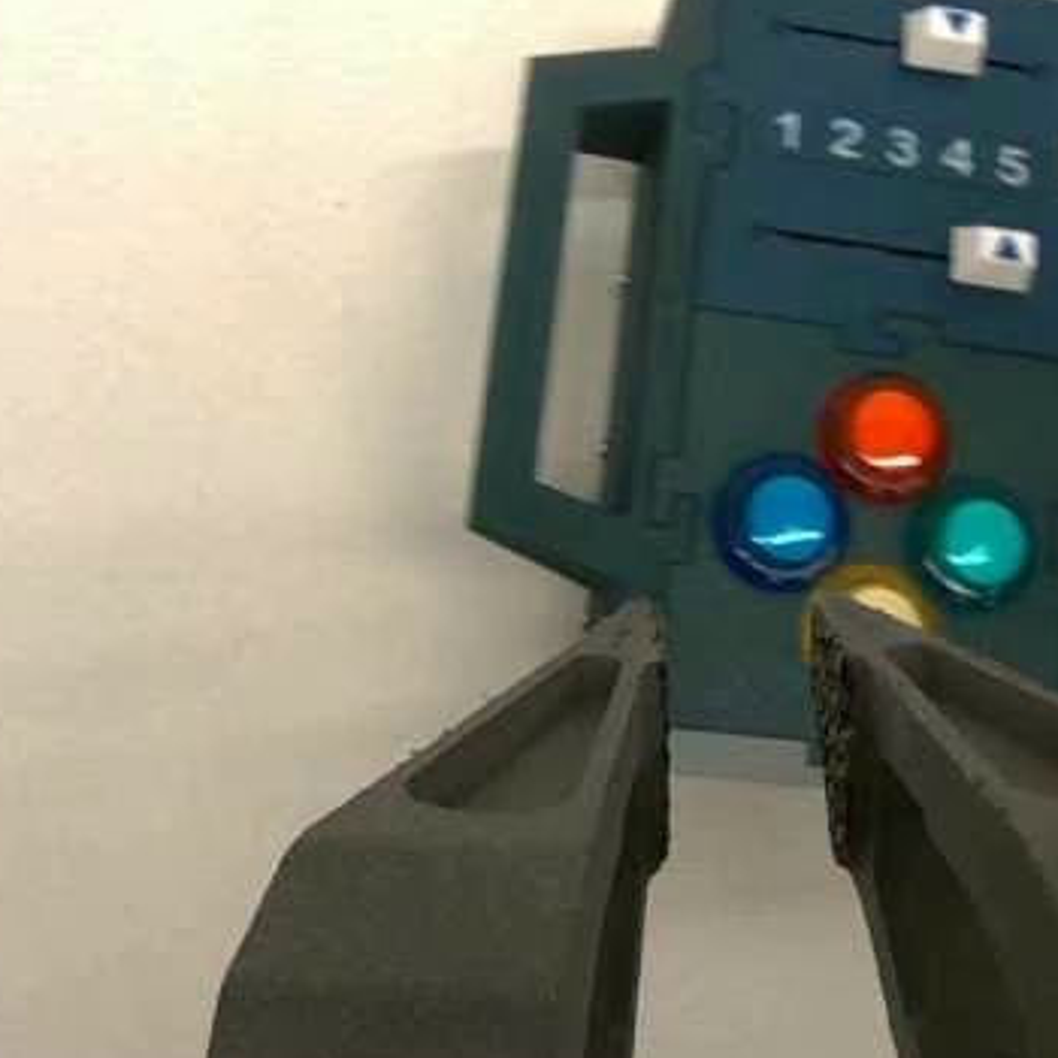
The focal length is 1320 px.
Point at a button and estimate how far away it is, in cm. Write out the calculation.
Pixel: (884, 433)
Edge pixels: (820, 436), (947, 436)
Apparent size = 947 - 820 = 127 px
True size ≈ 3.0 cm
Depth = focal length * true size / apparent size = 1320 * 3.0 / 127 = 31.2 cm
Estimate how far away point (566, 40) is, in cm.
41.7
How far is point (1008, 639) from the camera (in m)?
0.315
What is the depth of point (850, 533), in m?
0.314
